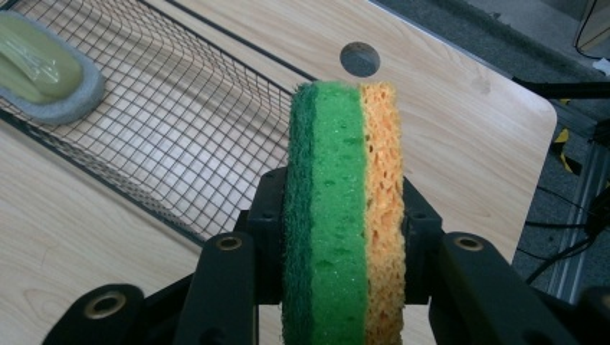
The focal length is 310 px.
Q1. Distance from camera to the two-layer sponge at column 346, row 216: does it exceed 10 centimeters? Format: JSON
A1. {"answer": false}

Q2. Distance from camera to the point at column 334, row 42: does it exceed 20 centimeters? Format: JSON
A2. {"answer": true}

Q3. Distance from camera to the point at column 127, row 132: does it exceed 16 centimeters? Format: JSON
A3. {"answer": true}

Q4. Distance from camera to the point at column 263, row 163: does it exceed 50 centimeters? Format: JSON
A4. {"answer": false}

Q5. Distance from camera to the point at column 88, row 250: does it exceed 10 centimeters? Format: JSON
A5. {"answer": true}

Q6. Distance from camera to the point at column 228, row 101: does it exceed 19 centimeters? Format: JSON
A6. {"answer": true}

